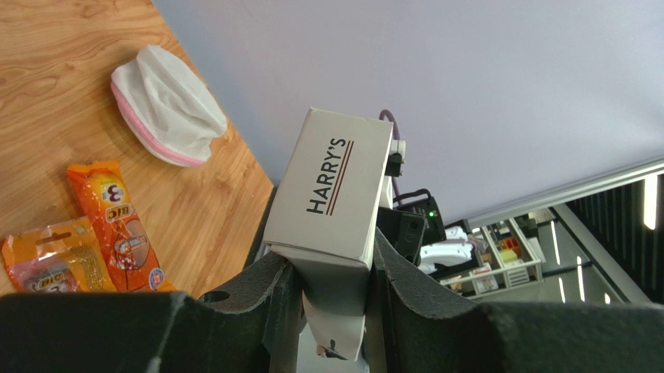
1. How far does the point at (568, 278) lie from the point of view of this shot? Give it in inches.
161.1
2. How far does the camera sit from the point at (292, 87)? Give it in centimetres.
72.3
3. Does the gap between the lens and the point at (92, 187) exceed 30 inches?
No.
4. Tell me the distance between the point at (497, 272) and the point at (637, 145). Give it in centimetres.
385.4
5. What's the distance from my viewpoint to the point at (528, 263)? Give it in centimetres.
416.6
